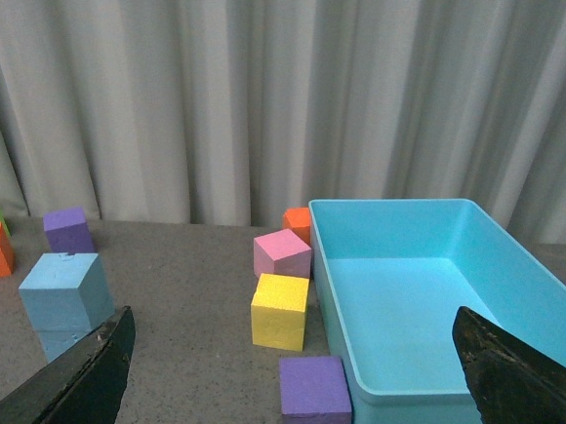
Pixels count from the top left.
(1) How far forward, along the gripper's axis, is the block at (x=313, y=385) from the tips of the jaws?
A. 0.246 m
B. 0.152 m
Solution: B
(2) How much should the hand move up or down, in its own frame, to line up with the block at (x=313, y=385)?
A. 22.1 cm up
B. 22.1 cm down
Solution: B
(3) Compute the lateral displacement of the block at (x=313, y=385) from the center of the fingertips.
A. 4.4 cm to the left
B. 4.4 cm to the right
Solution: B
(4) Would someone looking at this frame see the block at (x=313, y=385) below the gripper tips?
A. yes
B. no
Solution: A
